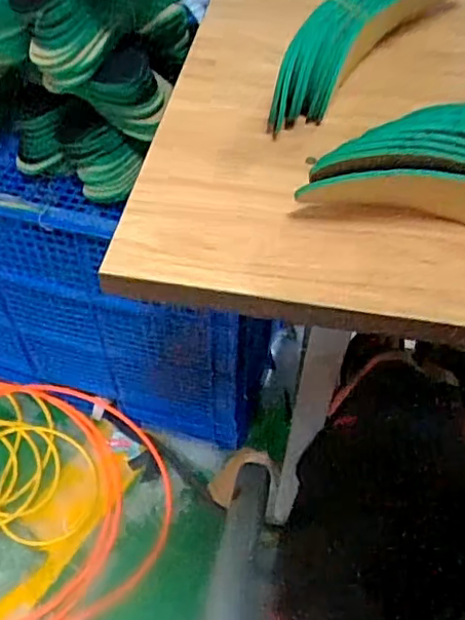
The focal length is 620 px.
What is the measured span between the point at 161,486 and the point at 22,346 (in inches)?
15.04

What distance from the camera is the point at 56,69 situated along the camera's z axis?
2.312 feet

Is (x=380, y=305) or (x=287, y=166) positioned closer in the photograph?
(x=380, y=305)

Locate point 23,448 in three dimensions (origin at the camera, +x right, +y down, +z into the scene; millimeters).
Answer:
(-427, 281, 1211)

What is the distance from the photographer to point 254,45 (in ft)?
2.340

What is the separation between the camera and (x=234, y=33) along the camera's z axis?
71.0 centimetres

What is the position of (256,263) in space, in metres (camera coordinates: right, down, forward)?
(0.018, -0.036, 0.492)

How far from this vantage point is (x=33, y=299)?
3.370ft

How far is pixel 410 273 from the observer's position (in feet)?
1.588

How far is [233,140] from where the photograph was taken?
589mm

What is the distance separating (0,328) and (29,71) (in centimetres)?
53.6

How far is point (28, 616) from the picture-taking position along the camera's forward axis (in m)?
1.016

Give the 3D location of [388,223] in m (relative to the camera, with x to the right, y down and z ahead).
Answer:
(0.125, -0.069, 0.514)

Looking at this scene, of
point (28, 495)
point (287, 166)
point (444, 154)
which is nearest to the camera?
point (444, 154)

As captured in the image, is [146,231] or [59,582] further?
[59,582]

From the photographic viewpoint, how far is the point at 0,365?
4.095 ft

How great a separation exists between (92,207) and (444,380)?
1.841 ft

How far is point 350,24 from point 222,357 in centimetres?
63.9

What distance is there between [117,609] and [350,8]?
36.78 inches

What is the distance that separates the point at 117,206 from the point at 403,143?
0.502 meters

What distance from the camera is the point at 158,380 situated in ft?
3.781

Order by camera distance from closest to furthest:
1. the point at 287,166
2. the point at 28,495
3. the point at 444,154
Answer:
the point at 444,154 < the point at 287,166 < the point at 28,495
